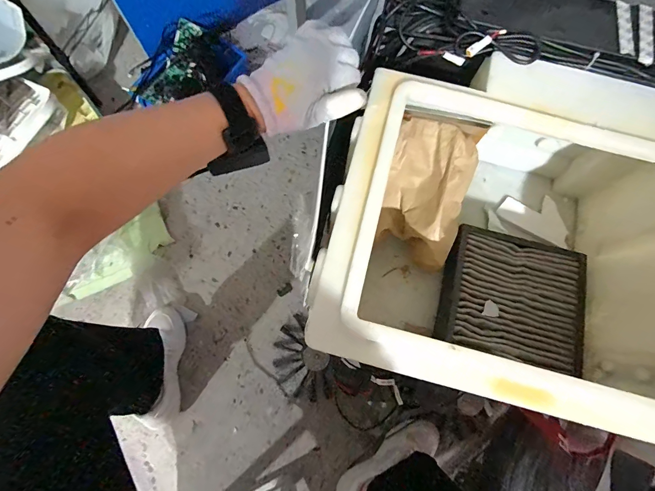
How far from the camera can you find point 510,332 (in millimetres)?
472

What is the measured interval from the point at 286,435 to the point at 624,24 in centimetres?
94.0

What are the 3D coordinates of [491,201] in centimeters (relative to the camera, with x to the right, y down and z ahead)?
(27.7, -7.4, 56.9)

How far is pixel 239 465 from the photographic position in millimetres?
791

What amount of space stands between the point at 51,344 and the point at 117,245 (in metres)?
0.41

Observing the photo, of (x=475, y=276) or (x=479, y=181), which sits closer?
(x=475, y=276)

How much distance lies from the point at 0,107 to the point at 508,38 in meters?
1.10

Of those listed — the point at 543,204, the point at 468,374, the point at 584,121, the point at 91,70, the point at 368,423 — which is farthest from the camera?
the point at 91,70

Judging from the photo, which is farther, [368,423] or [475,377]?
[368,423]

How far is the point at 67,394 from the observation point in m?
0.55

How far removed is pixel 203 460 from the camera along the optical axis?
79.0 centimetres

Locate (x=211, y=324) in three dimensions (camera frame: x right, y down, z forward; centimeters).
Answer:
(-30.0, 20.4, 87.6)

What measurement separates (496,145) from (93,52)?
111.5 centimetres

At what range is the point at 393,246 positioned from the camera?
0.55m

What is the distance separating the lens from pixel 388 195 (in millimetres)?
481

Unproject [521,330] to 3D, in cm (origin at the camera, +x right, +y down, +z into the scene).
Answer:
(27.1, 11.9, 47.3)

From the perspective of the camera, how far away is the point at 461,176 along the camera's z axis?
18.05 inches

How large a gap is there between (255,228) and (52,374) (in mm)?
541

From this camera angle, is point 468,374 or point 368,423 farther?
point 368,423

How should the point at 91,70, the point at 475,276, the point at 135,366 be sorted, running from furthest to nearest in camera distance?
the point at 91,70 → the point at 135,366 → the point at 475,276

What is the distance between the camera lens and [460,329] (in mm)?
469

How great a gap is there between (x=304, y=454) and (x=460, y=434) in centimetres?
37.9

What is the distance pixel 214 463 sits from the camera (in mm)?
789
